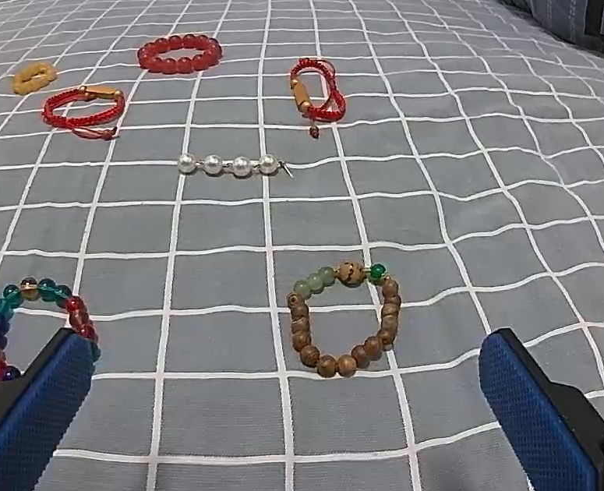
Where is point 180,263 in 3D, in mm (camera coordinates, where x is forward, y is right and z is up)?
(232, -60, -9)

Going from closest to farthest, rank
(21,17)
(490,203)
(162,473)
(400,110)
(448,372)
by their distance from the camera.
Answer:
1. (162,473)
2. (448,372)
3. (490,203)
4. (400,110)
5. (21,17)

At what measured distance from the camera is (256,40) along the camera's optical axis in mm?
422

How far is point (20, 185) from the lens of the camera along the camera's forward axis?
10.23 inches

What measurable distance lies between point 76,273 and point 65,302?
19 mm

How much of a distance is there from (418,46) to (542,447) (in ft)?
1.341

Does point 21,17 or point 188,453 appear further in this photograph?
point 21,17

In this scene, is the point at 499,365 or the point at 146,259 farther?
the point at 146,259

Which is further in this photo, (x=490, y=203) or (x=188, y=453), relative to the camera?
(x=490, y=203)

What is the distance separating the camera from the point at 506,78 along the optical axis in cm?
36.6

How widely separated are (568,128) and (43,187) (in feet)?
1.217

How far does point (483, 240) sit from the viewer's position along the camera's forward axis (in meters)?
0.249

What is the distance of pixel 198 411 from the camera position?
0.175m

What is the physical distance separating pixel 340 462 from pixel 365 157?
189mm

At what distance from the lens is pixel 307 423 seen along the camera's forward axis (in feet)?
0.576

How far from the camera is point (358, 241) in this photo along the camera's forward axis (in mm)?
248

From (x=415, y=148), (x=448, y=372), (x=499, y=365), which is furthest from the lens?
(x=415, y=148)

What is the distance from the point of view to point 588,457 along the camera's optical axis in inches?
2.57

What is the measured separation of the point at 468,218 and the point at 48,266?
23.0 cm

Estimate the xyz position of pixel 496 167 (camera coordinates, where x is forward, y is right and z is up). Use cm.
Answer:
(29.1, 12.7, 4.9)

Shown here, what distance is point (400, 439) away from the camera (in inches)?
6.85

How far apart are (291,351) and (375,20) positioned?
40.5cm

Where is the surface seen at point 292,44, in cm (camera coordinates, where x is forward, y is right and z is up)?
(41.7, -0.8, 18.6)
